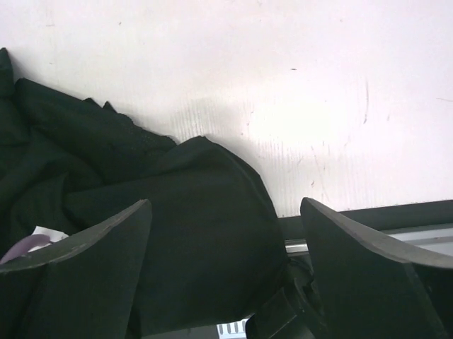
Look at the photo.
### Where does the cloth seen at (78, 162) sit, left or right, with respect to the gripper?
Left, that's it.

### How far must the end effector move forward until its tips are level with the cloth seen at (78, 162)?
13.8 cm forward.

